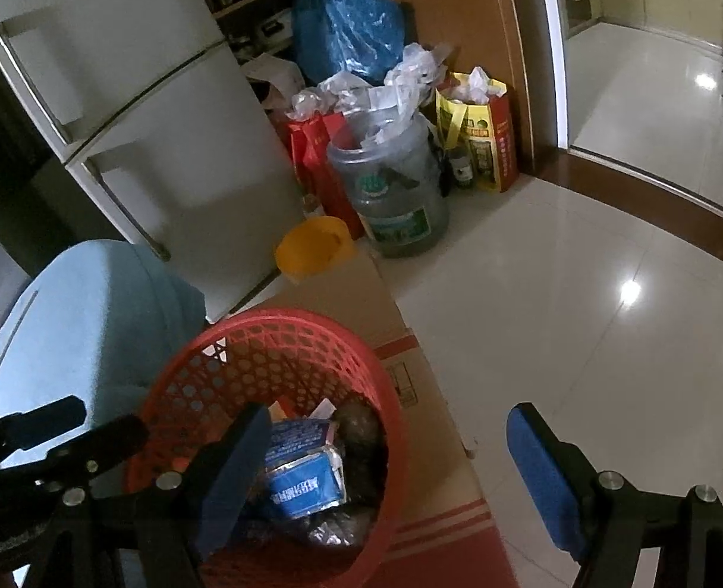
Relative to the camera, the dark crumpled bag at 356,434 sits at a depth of 25.2 centimeters.
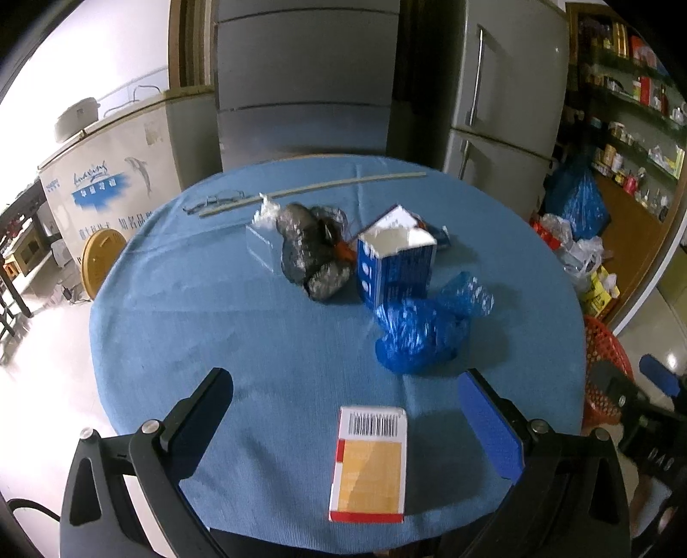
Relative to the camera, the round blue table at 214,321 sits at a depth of 27.3 centimeters.
